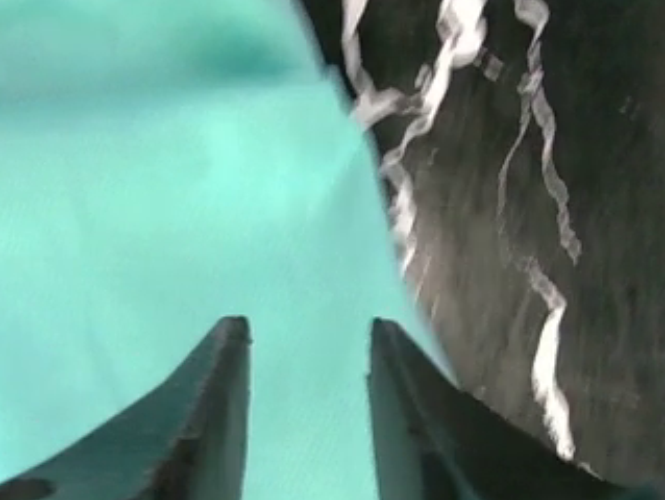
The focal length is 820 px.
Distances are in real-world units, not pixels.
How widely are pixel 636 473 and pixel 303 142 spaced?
0.449ft

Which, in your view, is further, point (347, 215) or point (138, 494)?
point (347, 215)

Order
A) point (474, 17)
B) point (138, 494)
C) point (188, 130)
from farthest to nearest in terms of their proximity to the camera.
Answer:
point (474, 17) → point (188, 130) → point (138, 494)

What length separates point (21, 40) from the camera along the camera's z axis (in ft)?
0.64

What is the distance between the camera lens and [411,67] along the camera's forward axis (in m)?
0.21

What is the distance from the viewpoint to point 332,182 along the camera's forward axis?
0.18m

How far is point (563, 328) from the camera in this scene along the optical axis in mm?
224

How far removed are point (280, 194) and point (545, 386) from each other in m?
0.10

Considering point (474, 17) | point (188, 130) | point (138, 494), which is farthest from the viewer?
point (474, 17)

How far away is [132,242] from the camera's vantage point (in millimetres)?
181

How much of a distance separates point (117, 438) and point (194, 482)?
0.049 feet

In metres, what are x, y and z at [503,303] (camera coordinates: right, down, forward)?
(0.046, 0.014, 0.222)

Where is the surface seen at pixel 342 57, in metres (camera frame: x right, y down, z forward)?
(0.003, -0.049, 0.208)

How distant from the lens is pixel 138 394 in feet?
0.62

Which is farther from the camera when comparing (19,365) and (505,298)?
(505,298)

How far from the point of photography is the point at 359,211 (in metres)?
0.19

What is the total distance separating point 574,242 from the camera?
21.9 cm

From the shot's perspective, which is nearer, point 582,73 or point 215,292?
point 215,292

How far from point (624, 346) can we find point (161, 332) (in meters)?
0.12

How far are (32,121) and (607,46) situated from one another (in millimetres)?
143

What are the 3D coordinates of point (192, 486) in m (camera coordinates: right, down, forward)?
(-0.013, 0.023, 0.079)

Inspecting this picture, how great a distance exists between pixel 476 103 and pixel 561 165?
0.03 meters

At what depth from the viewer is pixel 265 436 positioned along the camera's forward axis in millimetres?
192
